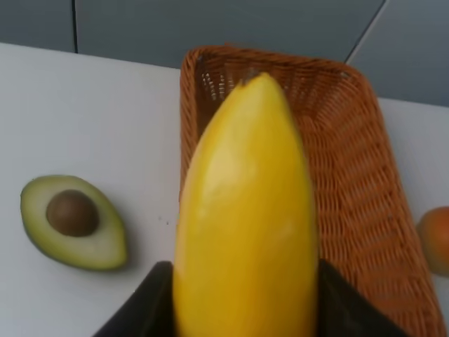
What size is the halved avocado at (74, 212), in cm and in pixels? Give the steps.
Actual size: about 7.2 cm
Endpoints: (74, 176), (74, 266)
Apparent size = 266 - 176 = 90 px
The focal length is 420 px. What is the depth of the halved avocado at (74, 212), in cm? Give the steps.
Depth = focal length * actual size / apparent size = 420 * 7.2 / 90 = 33.6 cm
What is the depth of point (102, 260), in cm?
32.2
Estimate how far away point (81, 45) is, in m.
0.555
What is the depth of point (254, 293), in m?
0.080
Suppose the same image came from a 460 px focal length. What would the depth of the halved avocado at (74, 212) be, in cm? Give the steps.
Depth = focal length * actual size / apparent size = 460 * 7.2 / 90 = 36.8 cm
